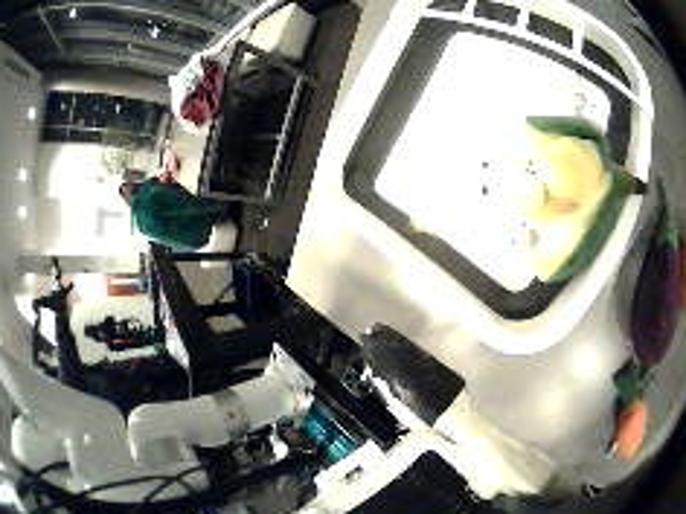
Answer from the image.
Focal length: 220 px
1. Estimate depth: the spot at [324, 82].
1) 2513 mm 2) 4844 mm 3) 1304 mm 4) 9339 mm
3
2. Assess if the spot at [452, 164] is at a larger distance from the camera than the spot at [268, 297].
1) No 2) Yes
1
3. Compute the depth of the spot at [393, 175] in camera coordinates.
1) 314 mm 2) 210 mm
1
